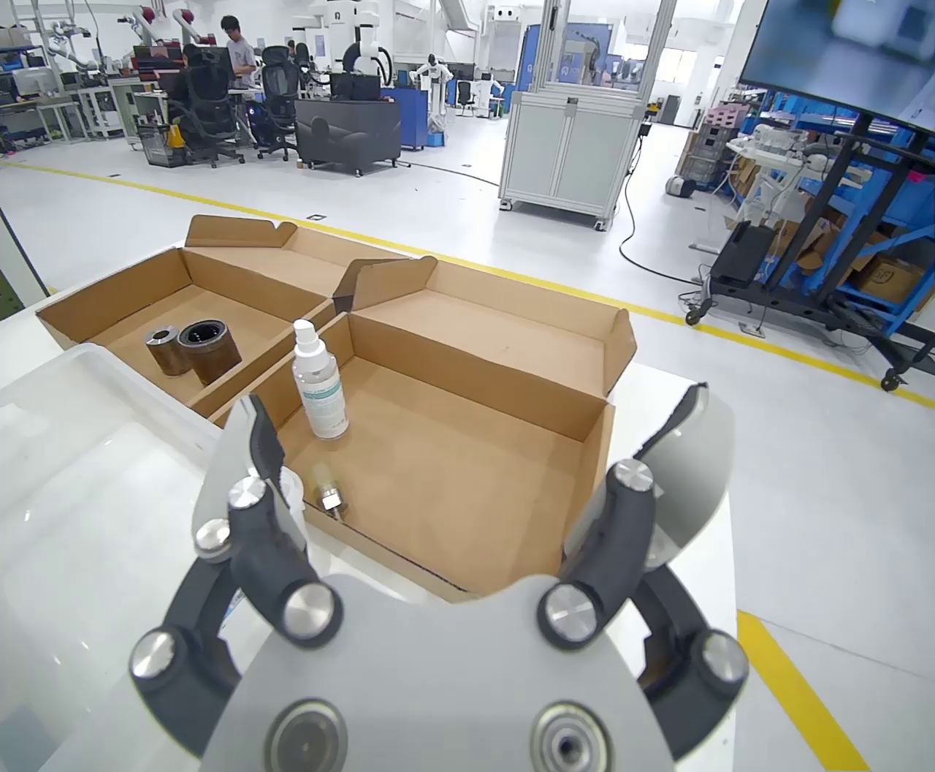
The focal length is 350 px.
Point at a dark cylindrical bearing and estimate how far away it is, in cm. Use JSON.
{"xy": [209, 344], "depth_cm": 37.3}
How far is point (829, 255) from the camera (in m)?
1.508
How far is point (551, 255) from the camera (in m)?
2.065
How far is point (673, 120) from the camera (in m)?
4.636
